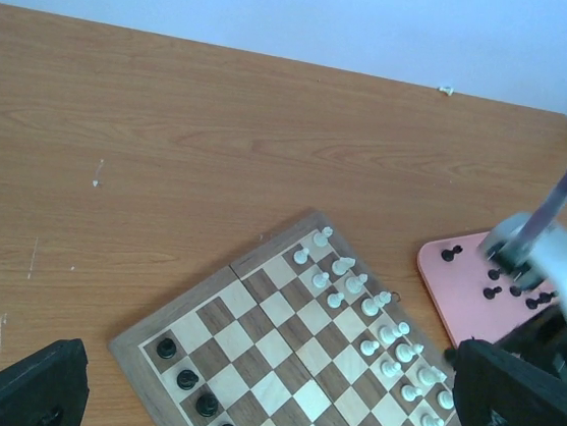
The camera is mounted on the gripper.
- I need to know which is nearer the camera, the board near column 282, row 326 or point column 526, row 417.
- Point column 526, row 417, I think.
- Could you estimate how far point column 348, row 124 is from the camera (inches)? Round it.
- Around 25 in.
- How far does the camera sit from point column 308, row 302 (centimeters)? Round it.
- I'd estimate 44 cm.
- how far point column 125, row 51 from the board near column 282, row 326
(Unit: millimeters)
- Around 450 mm, point to point.
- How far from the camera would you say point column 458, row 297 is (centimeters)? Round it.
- About 53 cm.
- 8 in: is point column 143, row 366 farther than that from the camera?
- yes
